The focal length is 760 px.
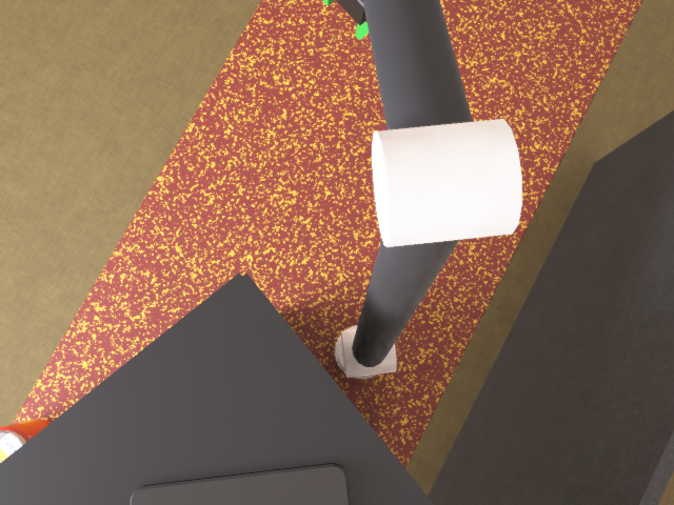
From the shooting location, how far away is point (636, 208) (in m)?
1.489

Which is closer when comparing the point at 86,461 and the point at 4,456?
the point at 86,461

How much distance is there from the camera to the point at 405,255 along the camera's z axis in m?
0.440

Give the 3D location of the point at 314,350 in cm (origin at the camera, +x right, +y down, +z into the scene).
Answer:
(-3.3, 14.3, 110.7)

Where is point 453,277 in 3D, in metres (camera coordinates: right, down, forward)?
(0.172, 0.037, 1.128)

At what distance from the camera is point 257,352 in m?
0.573

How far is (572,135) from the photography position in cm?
116.4

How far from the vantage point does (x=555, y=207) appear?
2015 mm

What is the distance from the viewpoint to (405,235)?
0.362 metres

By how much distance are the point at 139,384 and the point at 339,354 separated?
1.738 ft

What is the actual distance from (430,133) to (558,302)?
4.574 ft

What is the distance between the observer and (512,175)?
352 millimetres

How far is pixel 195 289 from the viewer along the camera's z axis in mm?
1112

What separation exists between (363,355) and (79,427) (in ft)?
1.206

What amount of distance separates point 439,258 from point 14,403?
1733mm

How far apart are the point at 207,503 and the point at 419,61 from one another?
0.347 meters

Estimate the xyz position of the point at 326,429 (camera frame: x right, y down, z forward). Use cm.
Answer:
(-0.7, 13.2, 56.7)

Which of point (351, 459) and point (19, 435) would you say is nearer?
point (351, 459)

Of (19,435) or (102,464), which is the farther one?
(19,435)

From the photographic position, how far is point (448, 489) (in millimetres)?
1750

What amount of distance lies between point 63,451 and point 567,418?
3.051 ft
